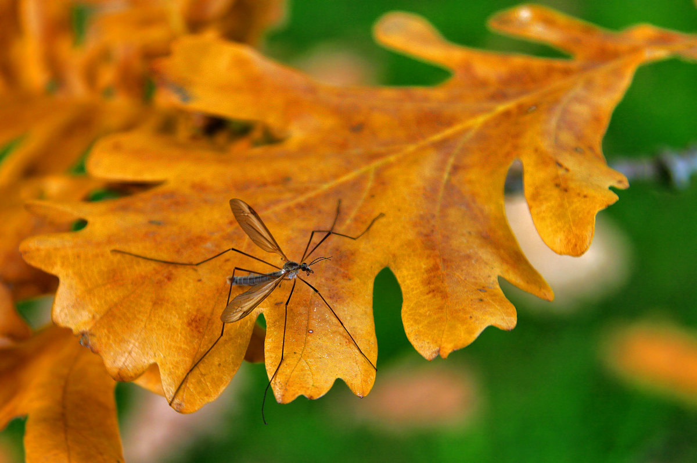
### Looking at the picture, what's the actual width of the crane fly near <264, 278>? Reply in plain English.
About 3.8 cm, judging by the image.

### Please tell me the depth of the crane fly near <264, 278> as seen from the camera. Reply in plain English.
Roughly 13.5 cm from the viewpoint.

